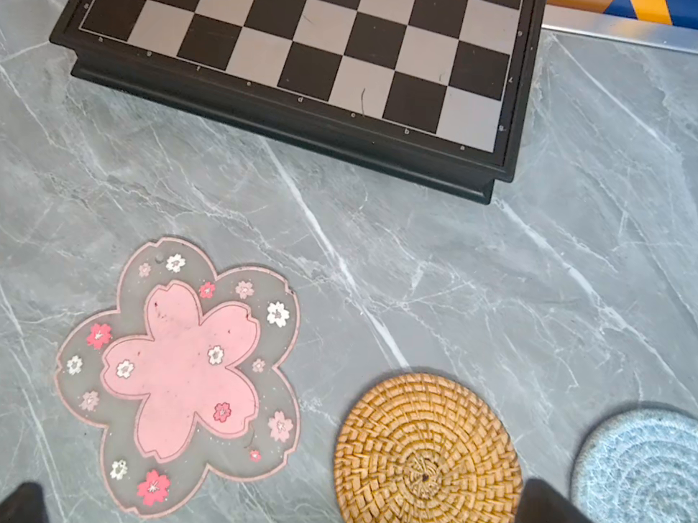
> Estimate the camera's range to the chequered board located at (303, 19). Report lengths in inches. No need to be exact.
13 inches
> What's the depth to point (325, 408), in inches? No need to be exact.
12 inches
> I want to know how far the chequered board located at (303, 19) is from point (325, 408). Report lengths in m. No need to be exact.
0.24 meters
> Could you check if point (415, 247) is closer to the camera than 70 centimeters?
yes
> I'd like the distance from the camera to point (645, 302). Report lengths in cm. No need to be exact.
34 centimeters
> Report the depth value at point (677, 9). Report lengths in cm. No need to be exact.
42 centimeters
